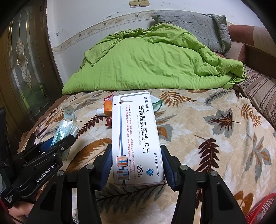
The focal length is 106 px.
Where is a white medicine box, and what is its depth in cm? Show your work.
Position in the image: (135, 137)
Endpoints: (112, 140), (158, 137)
Size in pixels = sqrt((158 - 112)^2 + (140 - 137)^2) = 46 px
Actual size ≈ 4.9 cm
Distance = focal length * actual size / size in pixels = 106 * 4.9 / 46 = 11.3 cm
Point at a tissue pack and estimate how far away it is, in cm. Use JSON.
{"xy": [66, 128], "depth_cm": 16.4}
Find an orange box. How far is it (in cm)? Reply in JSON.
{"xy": [108, 106], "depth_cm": 34.9}
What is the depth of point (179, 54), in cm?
51.3
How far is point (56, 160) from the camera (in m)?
0.097
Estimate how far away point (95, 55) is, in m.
0.596
